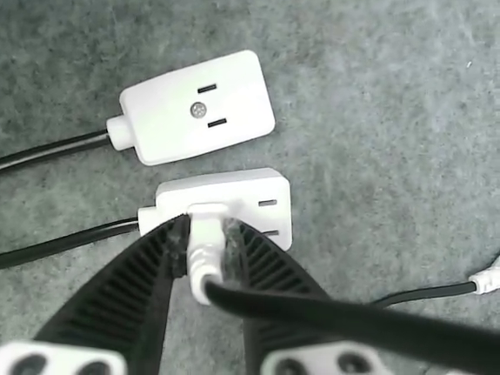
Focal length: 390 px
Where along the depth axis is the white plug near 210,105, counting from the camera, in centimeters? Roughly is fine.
Somewhere near 13 centimeters.
